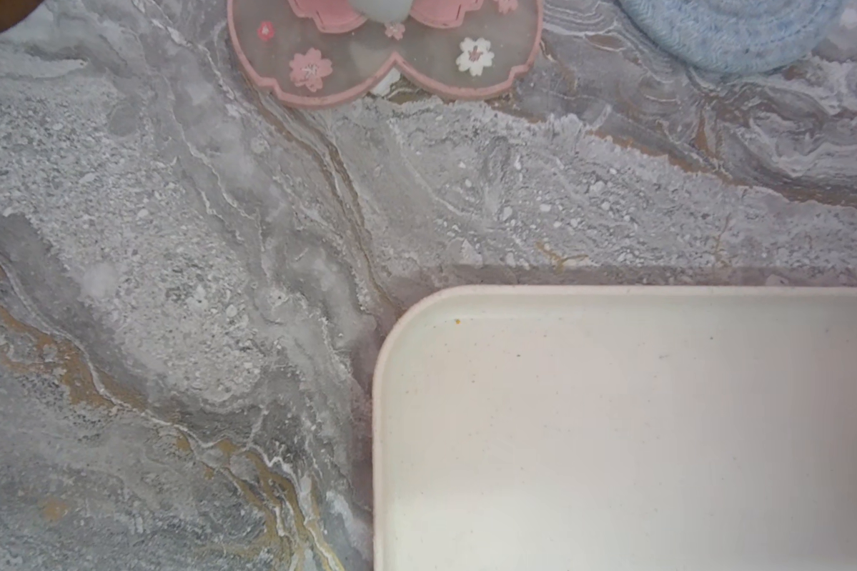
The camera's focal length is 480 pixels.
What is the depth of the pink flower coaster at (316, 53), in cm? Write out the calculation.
Real size ≈ 12.0 cm
Edges: (228, 22), (541, 22)
Size in the image = 541 - 228 = 313 px
Depth = focal length · real size / size in the image = 480 · 12.0 / 313 = 18.4 cm
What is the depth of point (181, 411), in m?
0.170
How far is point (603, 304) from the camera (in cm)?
18.0
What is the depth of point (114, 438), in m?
0.168
